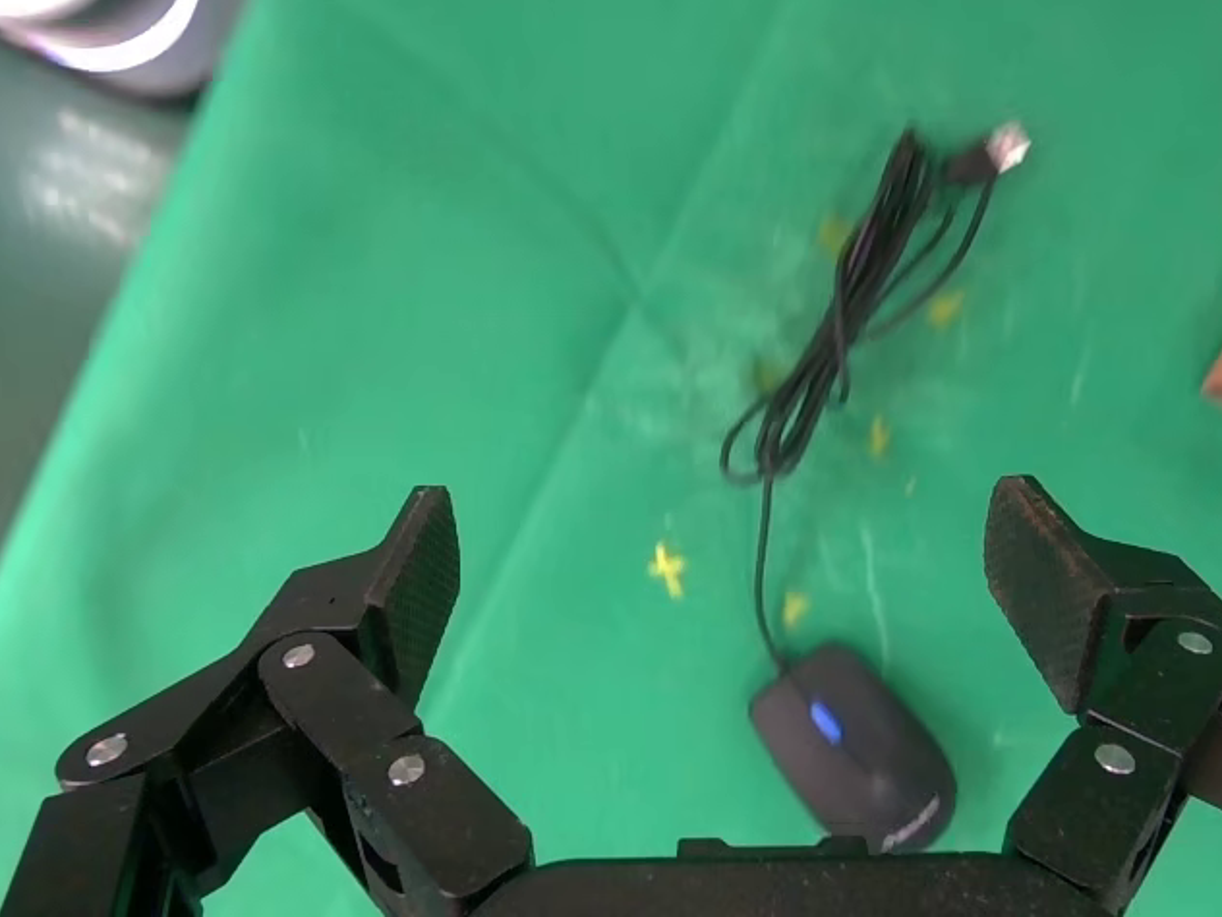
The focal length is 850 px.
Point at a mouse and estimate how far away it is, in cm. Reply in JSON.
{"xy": [853, 743], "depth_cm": 35.1}
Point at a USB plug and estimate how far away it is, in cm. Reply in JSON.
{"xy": [1004, 146], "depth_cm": 31.5}
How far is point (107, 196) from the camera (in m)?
0.27
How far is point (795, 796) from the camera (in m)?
0.37
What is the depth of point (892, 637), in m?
0.36
